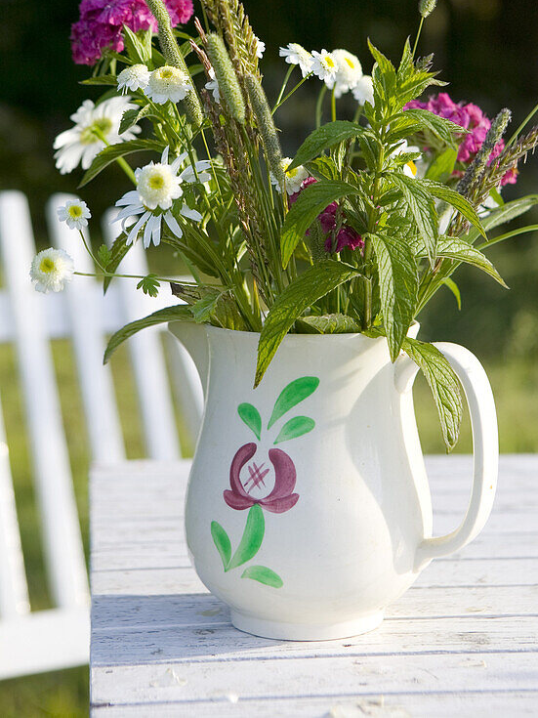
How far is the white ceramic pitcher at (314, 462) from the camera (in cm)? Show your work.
Opposite edges: (188, 476), (498, 476)
Actual span ≈ 18.0 cm
Span in pixels = 498 − 188 = 310 px
Focal length ≈ 3100 px
Depth = focal length × actual span ÷ span in pixels = 3100 × 18.0 ÷ 310 = 180.0 cm
